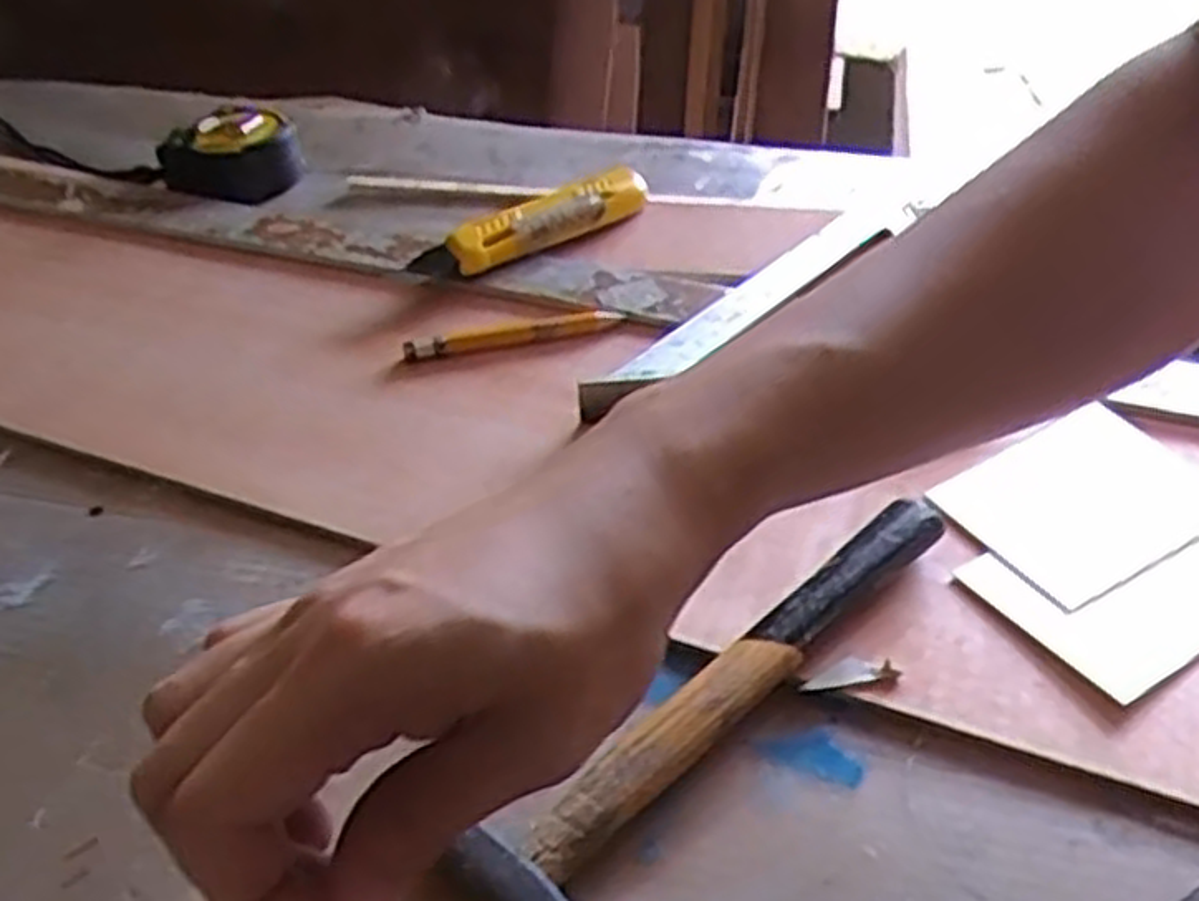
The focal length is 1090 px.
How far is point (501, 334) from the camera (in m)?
0.490
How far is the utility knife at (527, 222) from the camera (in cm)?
54.9
